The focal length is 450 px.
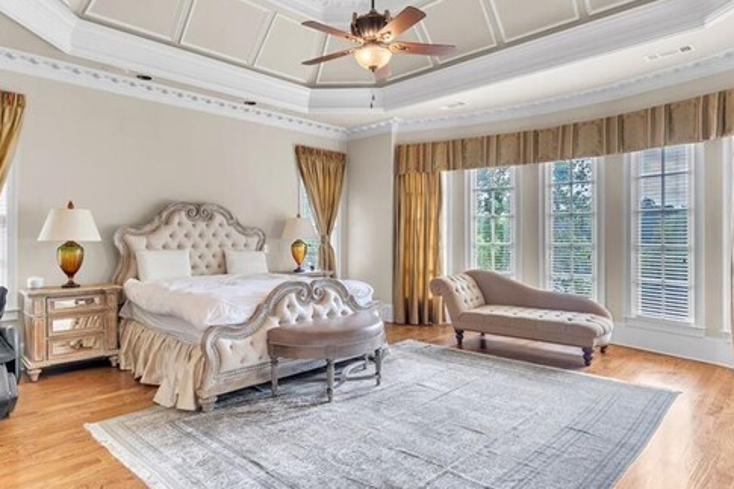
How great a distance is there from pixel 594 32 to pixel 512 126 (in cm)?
191

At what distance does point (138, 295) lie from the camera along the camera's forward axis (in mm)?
4223

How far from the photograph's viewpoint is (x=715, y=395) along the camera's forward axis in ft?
12.9

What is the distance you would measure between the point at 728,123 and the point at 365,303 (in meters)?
3.95

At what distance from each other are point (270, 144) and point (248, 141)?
348 millimetres

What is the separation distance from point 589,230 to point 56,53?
6205 mm

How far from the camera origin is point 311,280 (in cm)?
414

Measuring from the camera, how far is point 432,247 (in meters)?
6.78

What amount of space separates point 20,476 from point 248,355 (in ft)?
5.06

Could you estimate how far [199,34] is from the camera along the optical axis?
4.73 m

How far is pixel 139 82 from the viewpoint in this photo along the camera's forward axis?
196 inches

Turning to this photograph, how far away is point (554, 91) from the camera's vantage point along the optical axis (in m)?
5.49

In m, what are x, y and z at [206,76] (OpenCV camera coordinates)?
(-1.87, -1.95, 5.15)

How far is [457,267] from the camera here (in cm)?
692

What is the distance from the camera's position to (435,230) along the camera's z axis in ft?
22.2

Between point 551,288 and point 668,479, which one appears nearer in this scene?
point 668,479

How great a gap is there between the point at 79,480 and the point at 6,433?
0.99 meters

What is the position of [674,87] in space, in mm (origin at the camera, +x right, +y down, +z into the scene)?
(3298, -1700, 4961)

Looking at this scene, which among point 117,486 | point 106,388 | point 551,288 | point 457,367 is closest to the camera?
point 117,486

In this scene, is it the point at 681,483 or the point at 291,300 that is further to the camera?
the point at 291,300

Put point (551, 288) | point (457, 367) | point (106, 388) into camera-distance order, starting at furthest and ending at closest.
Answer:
point (551, 288) > point (457, 367) > point (106, 388)

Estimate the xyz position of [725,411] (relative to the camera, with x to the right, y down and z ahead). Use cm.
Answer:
(273, 127, 360)
